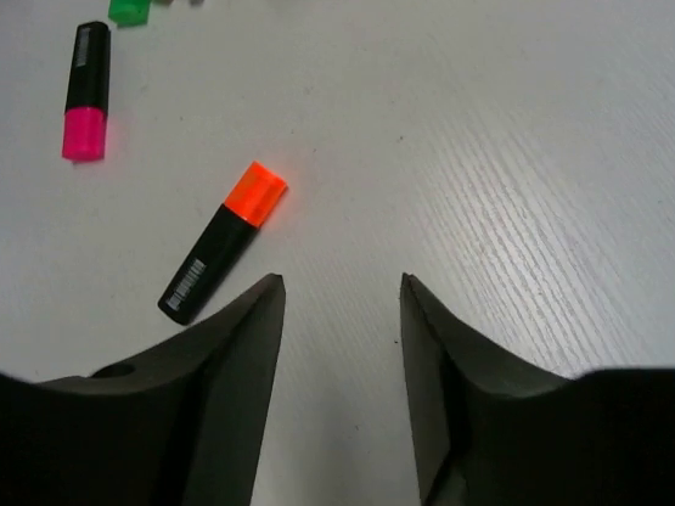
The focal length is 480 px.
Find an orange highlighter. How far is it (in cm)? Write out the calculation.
Position in the image: (235, 225)
Endpoints: (170, 318), (271, 172)
Apparent span = √((271 − 170)² + (318 − 172)²) = 178 px
Physical span ≈ 10.5 cm
Depth = focal length × physical span / apparent span = 480 × 10.5 / 178 = 28.3 cm
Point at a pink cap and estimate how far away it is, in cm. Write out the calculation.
Position in the image: (84, 123)
Endpoints: (83, 107), (83, 161)
Apparent span = 161 − 107 = 54 px
Physical span ≈ 3.7 cm
Depth = focal length × physical span / apparent span = 480 × 3.7 / 54 = 32.9 cm
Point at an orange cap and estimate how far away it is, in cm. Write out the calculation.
Position in the image: (259, 189)
Endpoints: (240, 217), (271, 173)
Apparent span = √((271 − 240)² + (217 − 173)²) = 54 px
Physical span ≈ 3.2 cm
Depth = focal length × physical span / apparent span = 480 × 3.2 / 54 = 28.4 cm
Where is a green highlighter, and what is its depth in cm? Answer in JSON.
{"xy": [130, 1], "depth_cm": 33.6}
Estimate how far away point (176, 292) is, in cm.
28.0
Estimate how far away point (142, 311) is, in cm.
29.7
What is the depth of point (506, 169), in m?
0.267
